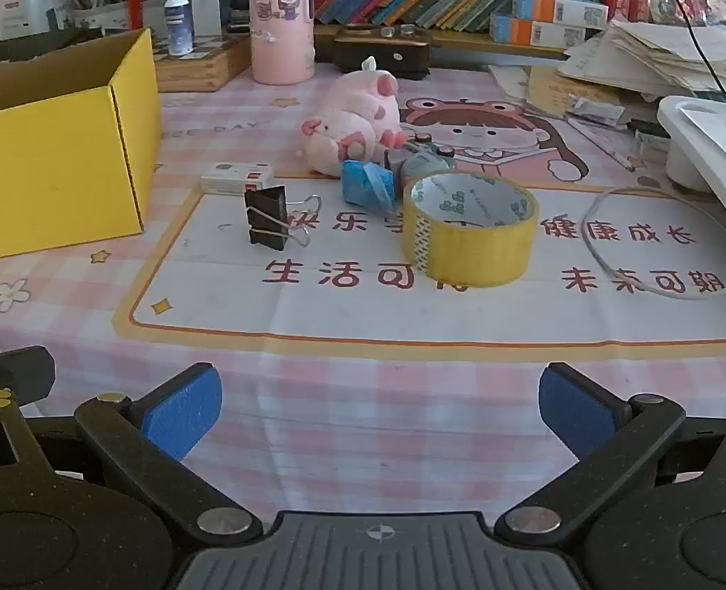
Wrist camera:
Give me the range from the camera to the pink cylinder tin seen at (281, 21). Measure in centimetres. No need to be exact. 58
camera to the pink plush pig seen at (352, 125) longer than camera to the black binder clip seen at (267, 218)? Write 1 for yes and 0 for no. 1
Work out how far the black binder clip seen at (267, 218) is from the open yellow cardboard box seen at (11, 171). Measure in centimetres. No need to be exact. 19
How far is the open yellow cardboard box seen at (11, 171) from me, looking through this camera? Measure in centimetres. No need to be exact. 30
